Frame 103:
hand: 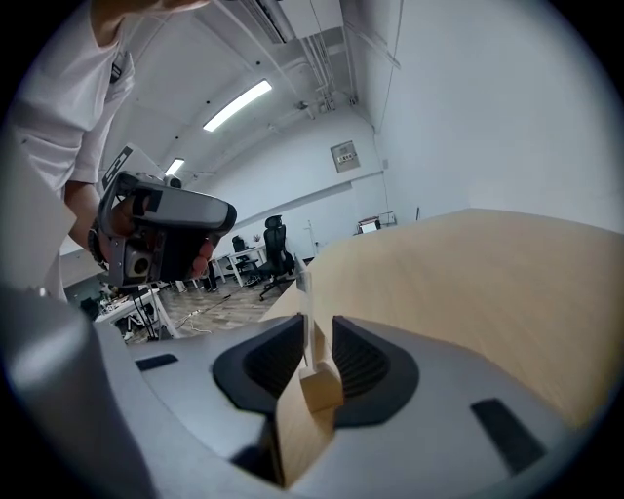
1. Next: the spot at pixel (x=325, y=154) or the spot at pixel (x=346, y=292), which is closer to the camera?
spot at pixel (x=346, y=292)
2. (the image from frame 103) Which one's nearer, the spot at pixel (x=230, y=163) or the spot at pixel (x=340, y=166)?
spot at pixel (x=340, y=166)
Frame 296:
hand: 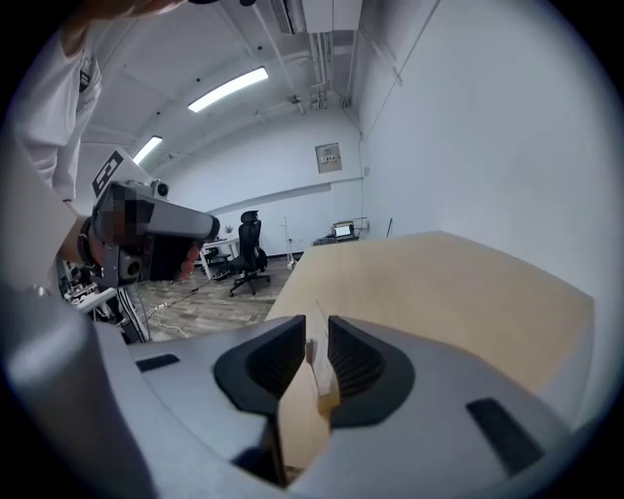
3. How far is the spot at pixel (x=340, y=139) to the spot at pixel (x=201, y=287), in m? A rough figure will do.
3.8
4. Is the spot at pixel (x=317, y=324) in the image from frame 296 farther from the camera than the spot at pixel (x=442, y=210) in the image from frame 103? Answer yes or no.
no
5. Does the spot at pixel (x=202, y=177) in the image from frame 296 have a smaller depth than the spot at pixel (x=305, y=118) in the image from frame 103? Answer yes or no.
no
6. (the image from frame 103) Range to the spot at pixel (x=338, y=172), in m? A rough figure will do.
2.6
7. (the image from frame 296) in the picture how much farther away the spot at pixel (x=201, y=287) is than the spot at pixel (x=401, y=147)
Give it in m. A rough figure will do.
1.0
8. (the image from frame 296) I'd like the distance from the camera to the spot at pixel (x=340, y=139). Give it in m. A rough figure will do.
2.4
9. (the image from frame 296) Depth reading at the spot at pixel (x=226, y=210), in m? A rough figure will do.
3.2
